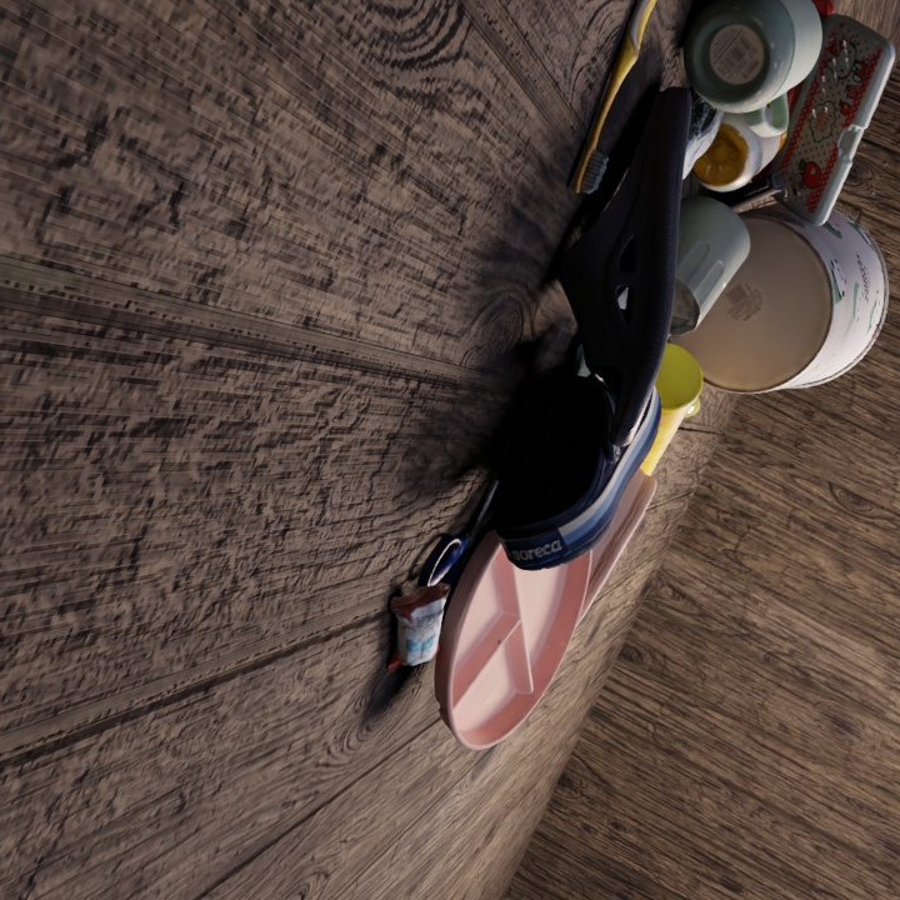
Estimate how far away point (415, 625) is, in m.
0.809
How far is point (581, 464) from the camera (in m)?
0.826
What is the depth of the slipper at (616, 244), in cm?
82.0
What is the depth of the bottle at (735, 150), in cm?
105.5
